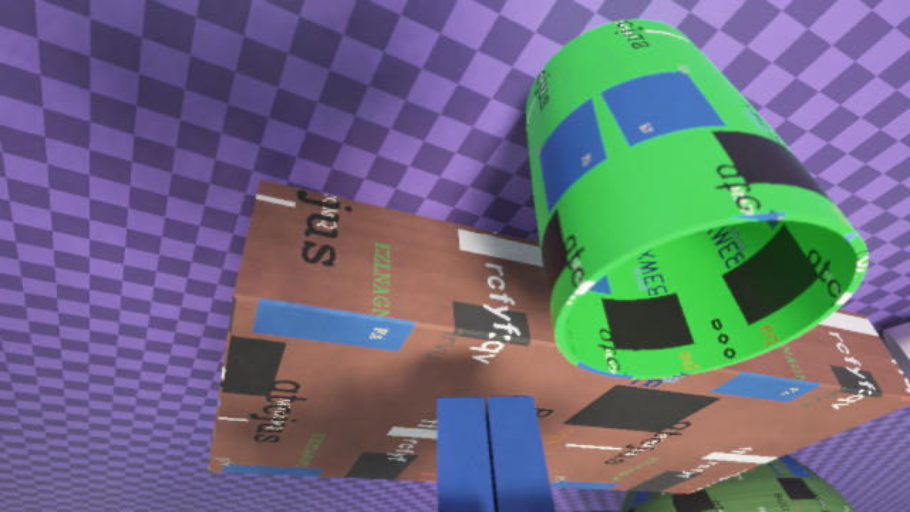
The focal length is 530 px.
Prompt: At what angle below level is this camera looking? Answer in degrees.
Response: 39 degrees

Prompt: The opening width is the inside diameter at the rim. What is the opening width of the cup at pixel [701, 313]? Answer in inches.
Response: 1.8 in

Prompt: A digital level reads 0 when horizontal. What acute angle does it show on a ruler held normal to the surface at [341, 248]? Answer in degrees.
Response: 0 degrees

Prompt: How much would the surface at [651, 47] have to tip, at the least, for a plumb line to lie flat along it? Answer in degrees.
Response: 5 degrees

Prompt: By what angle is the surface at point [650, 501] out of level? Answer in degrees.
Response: 63 degrees

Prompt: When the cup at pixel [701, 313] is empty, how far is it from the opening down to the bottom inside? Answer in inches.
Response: 2.3 in

